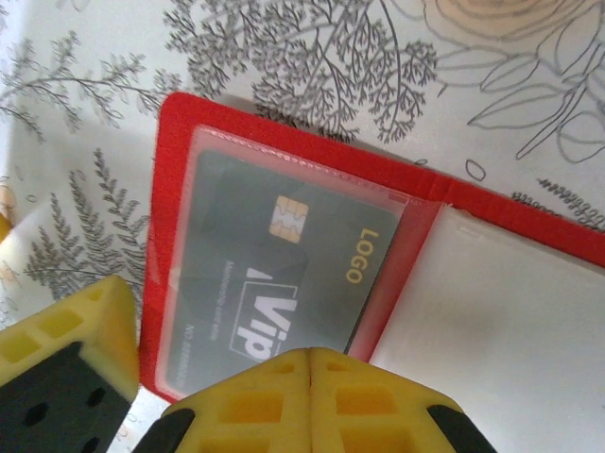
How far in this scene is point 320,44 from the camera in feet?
0.302

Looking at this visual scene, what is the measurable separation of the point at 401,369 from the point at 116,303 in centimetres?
9.3

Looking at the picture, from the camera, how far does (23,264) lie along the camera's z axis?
0.587 ft

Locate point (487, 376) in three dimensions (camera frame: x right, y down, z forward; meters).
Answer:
(0.045, 0.037, 0.091)

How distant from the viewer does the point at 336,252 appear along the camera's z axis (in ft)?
0.300

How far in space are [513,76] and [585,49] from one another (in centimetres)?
1.2

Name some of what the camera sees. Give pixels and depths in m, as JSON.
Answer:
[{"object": "dark card", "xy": [283, 264], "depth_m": 0.097}]

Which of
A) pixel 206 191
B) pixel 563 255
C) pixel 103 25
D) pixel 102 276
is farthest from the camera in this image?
pixel 102 276

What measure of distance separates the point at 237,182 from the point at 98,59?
0.076m

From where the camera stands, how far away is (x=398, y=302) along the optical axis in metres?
0.092

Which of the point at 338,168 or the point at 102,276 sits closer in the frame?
the point at 338,168

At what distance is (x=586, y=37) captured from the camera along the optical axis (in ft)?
0.230

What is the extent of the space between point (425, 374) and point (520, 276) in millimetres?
35

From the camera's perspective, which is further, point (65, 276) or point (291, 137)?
point (65, 276)

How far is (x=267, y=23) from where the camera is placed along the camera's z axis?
9.7 cm

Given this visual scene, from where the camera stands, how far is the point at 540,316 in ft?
0.271

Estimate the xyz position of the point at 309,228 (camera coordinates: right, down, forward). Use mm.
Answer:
(1, 1, 92)

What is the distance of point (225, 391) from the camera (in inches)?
2.76
